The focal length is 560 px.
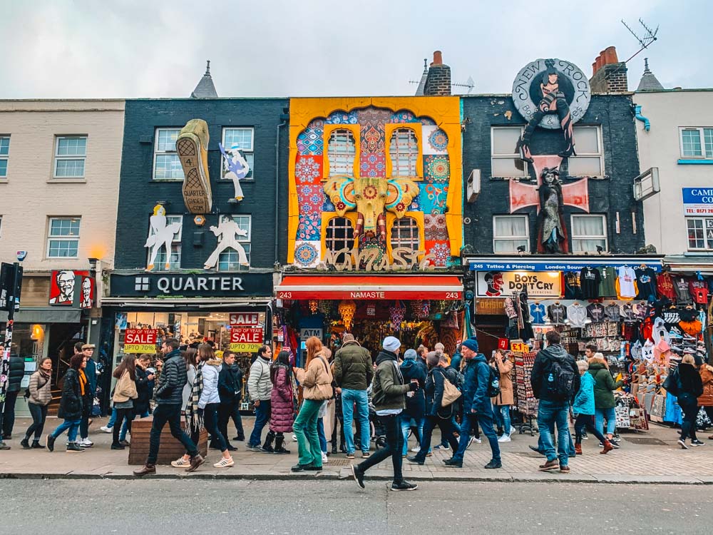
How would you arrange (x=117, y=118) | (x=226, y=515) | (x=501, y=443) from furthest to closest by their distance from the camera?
(x=117, y=118) > (x=501, y=443) > (x=226, y=515)

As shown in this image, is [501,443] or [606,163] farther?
[606,163]

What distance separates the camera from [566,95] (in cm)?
1684

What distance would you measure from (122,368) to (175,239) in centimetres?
709

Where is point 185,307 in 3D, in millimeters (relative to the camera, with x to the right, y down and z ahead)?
(-4941, 1161, 16000)

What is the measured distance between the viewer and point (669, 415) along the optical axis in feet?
43.8

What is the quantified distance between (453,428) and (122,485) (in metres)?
5.09

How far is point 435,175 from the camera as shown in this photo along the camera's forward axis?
16672 millimetres

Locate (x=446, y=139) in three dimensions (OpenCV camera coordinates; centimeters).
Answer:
(275, -390, 1692)

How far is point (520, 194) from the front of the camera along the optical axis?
1659cm

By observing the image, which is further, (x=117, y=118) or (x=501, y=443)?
(x=117, y=118)

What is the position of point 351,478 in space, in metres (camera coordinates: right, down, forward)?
(-0.07, 3.04, 8.01)

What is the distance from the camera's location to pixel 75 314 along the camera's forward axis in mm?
15797

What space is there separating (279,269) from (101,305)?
17.4 ft

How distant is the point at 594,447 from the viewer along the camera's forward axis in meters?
10.9

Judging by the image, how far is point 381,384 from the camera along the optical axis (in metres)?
7.34

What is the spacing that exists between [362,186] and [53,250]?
31.5 ft

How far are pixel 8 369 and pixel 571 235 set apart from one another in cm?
1464

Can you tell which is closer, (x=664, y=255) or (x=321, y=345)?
(x=321, y=345)

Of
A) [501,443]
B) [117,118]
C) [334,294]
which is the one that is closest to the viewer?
[501,443]

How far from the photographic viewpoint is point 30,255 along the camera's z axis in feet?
54.7

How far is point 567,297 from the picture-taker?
15.4 m

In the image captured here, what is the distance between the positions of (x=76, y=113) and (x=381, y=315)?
1143cm
